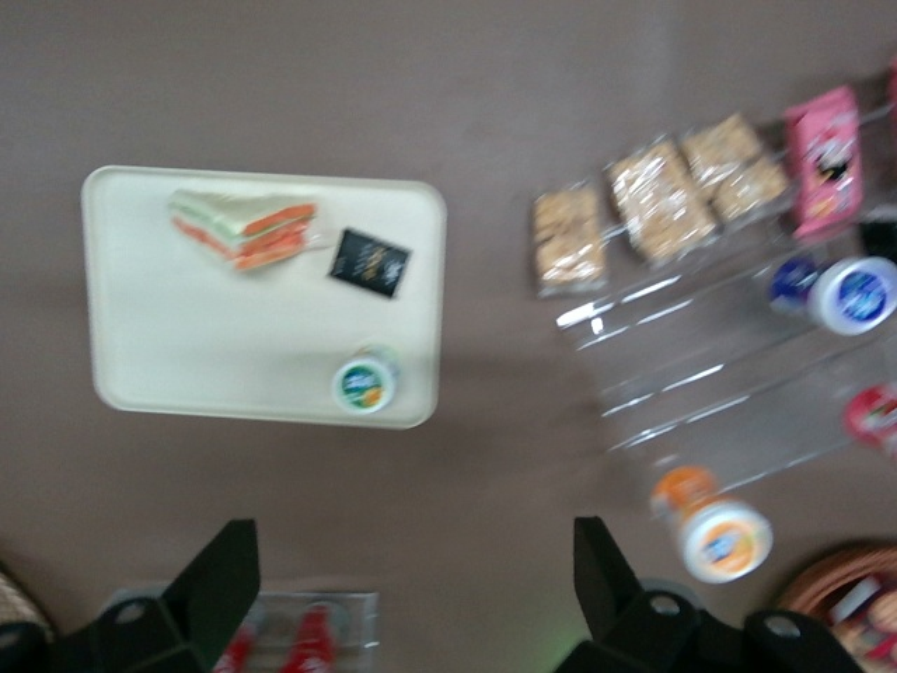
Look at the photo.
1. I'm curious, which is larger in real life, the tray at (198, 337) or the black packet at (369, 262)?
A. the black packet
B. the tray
B
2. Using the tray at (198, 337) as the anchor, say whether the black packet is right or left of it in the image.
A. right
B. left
A
